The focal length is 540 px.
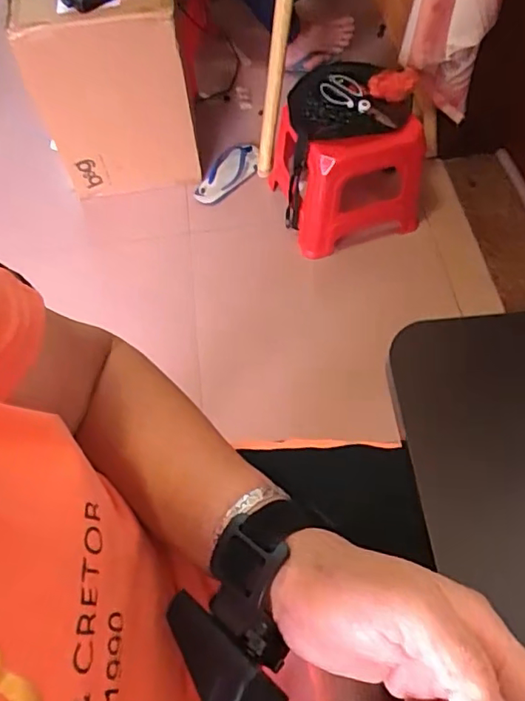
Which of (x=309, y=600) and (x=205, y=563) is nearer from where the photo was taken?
(x=309, y=600)

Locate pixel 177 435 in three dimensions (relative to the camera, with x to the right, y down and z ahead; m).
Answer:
(-0.051, 0.050, 0.322)

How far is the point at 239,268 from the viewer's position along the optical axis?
1430mm

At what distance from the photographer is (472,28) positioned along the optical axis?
1.07 meters

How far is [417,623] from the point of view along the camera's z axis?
0.690 ft

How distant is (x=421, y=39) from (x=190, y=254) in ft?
2.48

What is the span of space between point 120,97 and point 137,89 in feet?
0.16

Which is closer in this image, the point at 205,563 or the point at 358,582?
the point at 358,582

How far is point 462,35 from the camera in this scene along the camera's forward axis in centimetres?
108.7

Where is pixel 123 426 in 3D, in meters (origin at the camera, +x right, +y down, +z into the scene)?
(-0.083, 0.045, 0.327)

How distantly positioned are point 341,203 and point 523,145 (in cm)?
54.9

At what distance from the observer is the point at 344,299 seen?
1292 mm

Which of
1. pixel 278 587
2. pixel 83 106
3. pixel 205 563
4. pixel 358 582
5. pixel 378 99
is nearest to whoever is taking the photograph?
pixel 358 582

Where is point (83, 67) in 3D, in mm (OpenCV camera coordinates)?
(-405, -642, 1203)

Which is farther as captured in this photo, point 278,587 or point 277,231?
point 277,231

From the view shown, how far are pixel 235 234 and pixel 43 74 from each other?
0.58 meters

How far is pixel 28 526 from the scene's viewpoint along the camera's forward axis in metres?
0.22

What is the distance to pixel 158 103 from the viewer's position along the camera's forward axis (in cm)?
127.6

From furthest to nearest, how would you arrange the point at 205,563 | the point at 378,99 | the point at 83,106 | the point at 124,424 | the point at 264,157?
the point at 264,157 → the point at 83,106 → the point at 378,99 → the point at 124,424 → the point at 205,563

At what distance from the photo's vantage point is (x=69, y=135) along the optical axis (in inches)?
52.48

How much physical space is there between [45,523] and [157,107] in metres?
1.26

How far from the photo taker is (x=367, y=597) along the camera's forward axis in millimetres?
221

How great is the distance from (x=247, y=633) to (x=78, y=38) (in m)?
1.25
